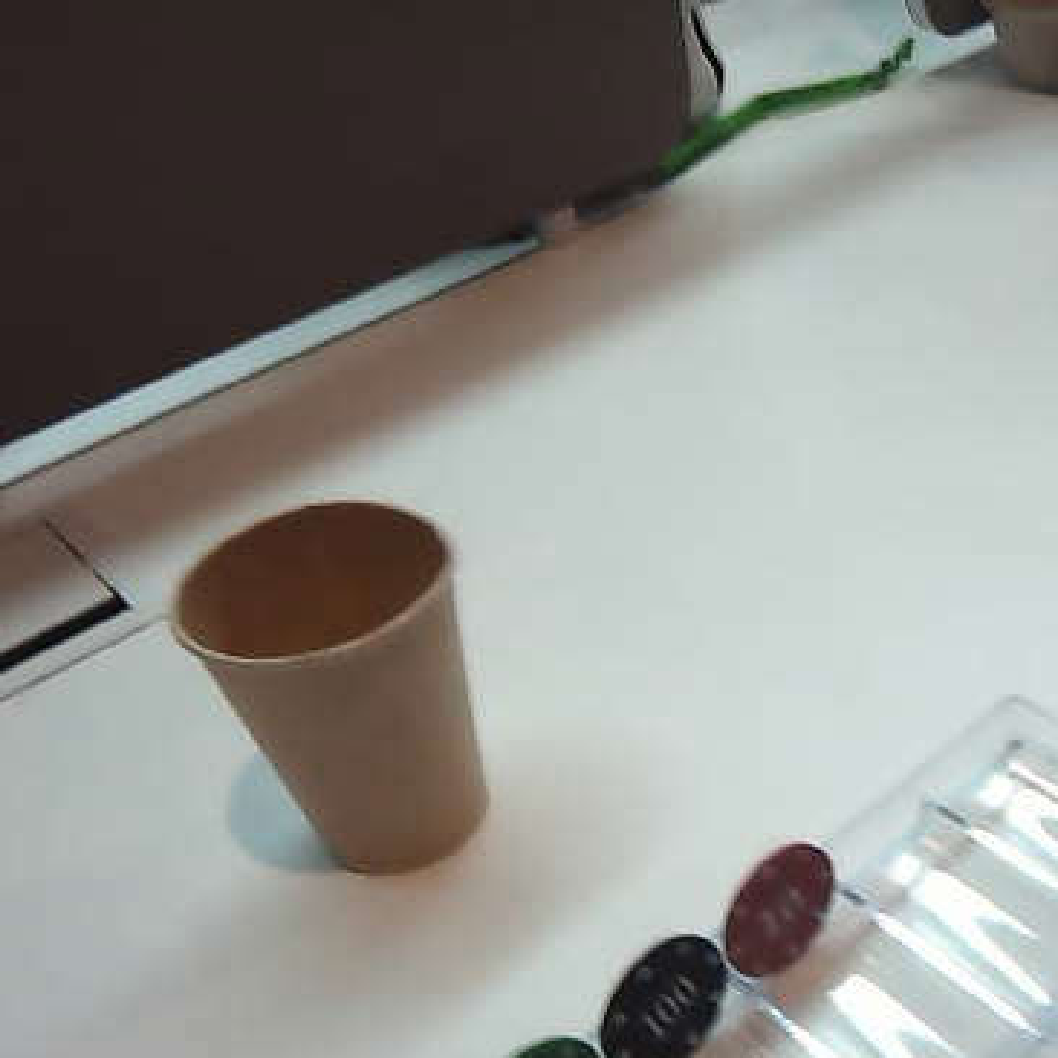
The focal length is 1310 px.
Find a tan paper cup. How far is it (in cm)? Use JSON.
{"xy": [339, 686], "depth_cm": 33.7}
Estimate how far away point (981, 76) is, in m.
0.869
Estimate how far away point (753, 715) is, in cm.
43.0
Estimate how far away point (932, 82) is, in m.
0.868
